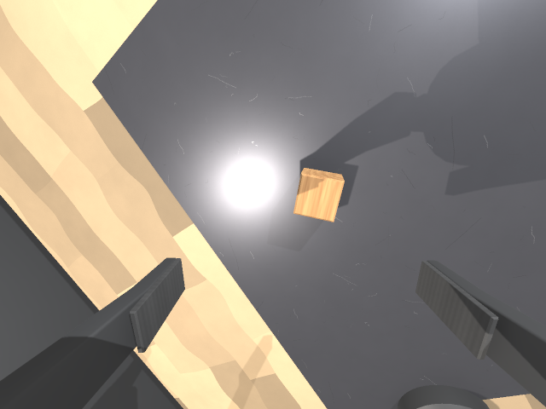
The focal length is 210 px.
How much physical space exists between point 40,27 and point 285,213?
0.947ft

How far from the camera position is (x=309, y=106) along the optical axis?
172 millimetres

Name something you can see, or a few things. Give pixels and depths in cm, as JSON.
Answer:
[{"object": "block", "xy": [318, 194], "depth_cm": 16.1}]

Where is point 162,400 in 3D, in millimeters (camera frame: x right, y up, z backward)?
(-233, -414, -453)

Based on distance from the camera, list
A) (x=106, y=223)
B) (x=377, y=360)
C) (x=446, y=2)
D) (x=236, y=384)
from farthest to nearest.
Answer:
1. (x=236, y=384)
2. (x=106, y=223)
3. (x=377, y=360)
4. (x=446, y=2)

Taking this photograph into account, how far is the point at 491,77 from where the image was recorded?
0.142 metres

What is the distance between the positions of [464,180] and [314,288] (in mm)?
159

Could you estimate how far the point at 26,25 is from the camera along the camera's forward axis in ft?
0.668

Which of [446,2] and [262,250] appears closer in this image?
[446,2]

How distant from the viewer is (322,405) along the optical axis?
274 millimetres

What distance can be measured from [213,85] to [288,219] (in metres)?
0.135

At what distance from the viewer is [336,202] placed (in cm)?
16.0

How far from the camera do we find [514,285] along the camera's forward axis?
0.588ft

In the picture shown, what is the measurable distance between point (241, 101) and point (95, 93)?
0.151 metres

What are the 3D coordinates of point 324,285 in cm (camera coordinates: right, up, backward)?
(5.3, -8.2, -21.9)

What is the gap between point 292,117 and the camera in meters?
0.177

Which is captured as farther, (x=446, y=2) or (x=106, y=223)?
(x=106, y=223)

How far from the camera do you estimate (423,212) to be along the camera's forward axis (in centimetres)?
17.7
